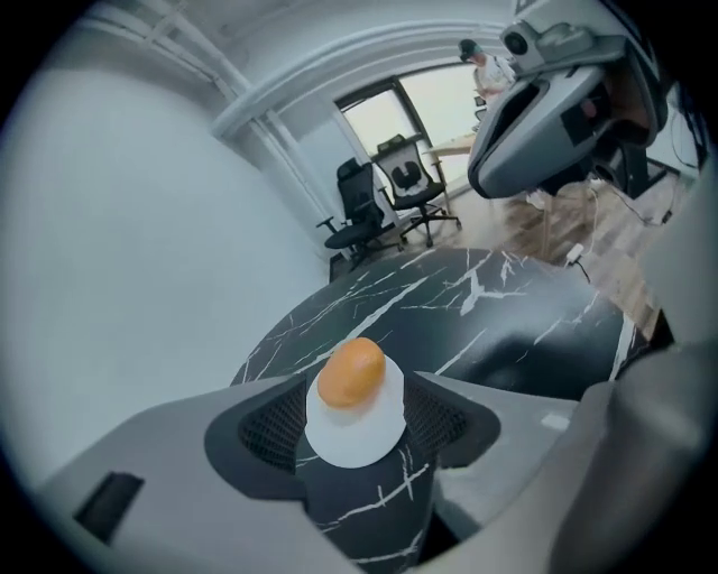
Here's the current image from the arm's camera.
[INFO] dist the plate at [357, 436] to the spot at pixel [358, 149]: 2306 millimeters
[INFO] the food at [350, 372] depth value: 161 millimeters
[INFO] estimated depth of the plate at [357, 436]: 157 millimeters
